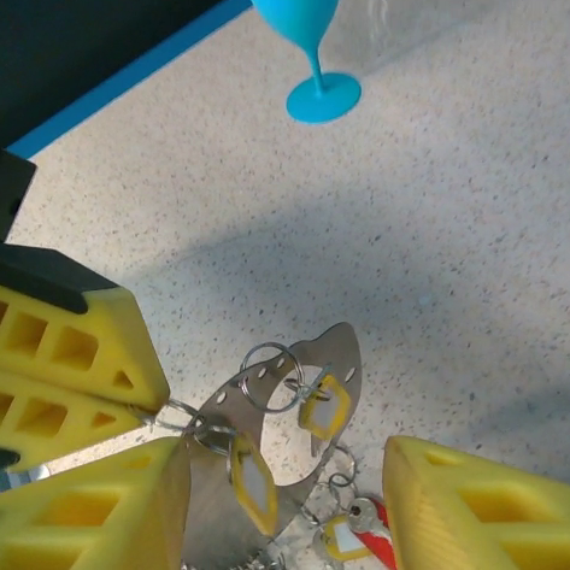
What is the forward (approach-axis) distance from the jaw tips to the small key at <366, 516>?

0.112 metres

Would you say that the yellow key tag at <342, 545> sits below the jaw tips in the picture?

yes

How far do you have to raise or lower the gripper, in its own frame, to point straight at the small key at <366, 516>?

0.161 metres down

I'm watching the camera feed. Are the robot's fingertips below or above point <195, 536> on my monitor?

above

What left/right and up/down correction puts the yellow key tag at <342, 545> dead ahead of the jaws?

0.034 metres right, 0.172 metres down

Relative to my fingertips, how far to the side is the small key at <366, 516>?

0.048 metres right

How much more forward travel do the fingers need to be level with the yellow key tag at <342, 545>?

0.101 metres

